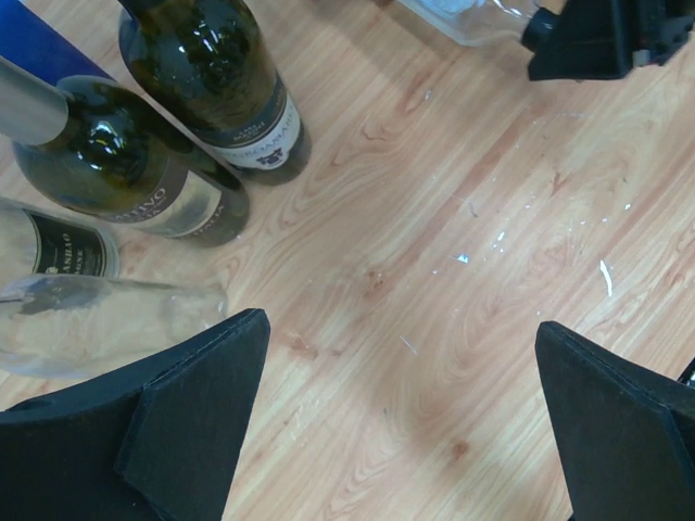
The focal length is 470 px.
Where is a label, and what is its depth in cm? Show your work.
Pixel: (261, 141)
Opposite edges: (227, 160), (296, 108)
Apparent span = sqrt((296 - 227)**2 + (160 - 108)**2) = 86 px
Physical span ~ 6.2 cm
Depth = focal length * physical span / apparent span = 470 * 6.2 / 86 = 33.9 cm
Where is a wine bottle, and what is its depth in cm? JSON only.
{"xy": [2, 241], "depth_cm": 29.3}
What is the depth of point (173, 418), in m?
0.090
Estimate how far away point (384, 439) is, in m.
0.422
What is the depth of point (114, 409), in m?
0.073
